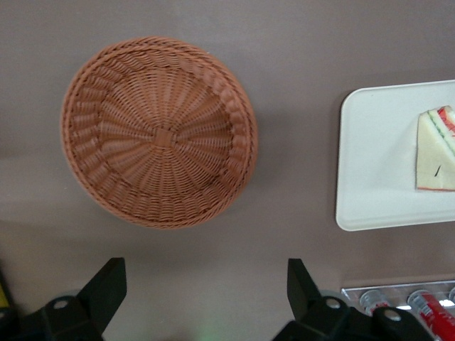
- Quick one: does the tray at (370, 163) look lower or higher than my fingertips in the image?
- The tray at (370, 163) is higher in the image.
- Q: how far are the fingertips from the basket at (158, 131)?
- It measures 326 millimeters.
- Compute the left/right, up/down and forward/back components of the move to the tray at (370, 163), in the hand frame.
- I'd say 267 millimeters to the right, 16 millimeters up and 337 millimeters forward.
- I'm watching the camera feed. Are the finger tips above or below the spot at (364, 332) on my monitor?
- In the camera image, the finger tips are above the spot at (364, 332).
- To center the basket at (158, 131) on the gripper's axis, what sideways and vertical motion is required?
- The in-plane displacement from the gripper axis to the basket at (158, 131) amounts to 102 millimeters to the left and 73 millimeters up.
